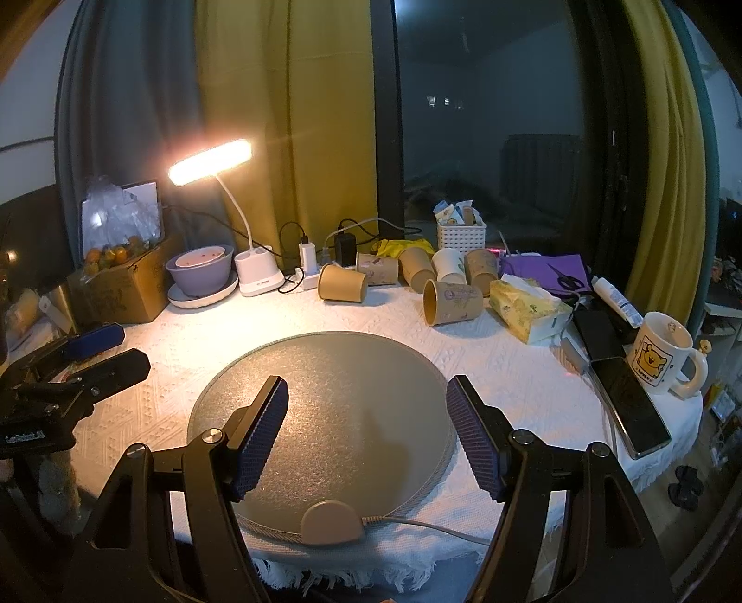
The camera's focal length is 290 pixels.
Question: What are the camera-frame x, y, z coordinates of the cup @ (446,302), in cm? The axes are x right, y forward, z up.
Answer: 11.7, 40.8, 0.2

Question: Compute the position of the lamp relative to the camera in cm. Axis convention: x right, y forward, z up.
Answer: -24.2, 60.9, 6.5

